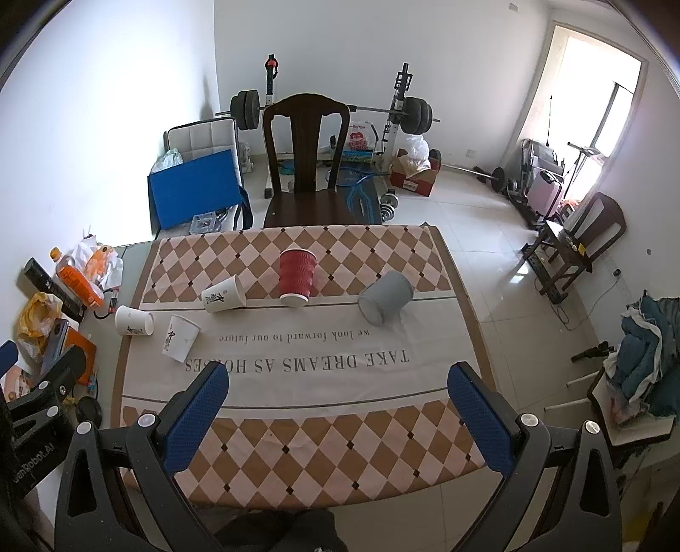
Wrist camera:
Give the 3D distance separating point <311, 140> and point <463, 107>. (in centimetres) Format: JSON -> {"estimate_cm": 183.3}
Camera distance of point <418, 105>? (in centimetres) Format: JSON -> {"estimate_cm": 154.4}
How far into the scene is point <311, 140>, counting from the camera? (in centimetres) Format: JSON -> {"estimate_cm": 114.4}
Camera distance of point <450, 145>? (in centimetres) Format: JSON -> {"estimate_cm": 226.2}
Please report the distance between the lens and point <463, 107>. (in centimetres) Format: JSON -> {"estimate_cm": 186.5}
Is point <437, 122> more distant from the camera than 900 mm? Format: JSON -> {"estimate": true}
